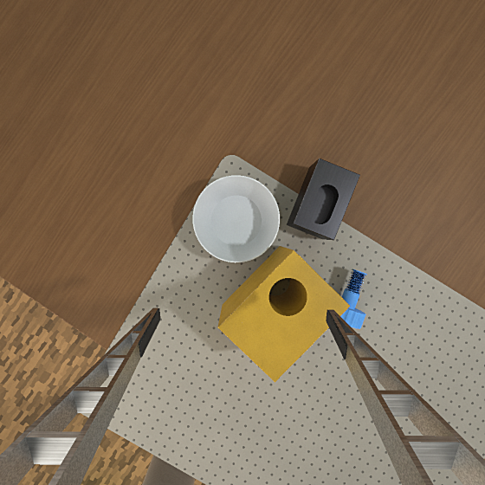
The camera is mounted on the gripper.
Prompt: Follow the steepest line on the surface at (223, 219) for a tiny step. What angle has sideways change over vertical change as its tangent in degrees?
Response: 90

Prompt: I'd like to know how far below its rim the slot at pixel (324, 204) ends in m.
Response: 0.013

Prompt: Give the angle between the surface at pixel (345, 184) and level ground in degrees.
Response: 0

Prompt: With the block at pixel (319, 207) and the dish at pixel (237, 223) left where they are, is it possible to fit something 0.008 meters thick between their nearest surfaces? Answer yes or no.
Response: yes

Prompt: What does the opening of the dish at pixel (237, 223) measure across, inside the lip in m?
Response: 0.082

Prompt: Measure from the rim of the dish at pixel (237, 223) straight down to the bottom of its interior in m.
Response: 0.032

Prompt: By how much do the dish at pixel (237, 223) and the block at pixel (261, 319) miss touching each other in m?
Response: 0.011

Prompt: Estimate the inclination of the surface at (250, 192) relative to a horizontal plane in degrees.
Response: 63

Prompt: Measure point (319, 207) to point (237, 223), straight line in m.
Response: 0.086

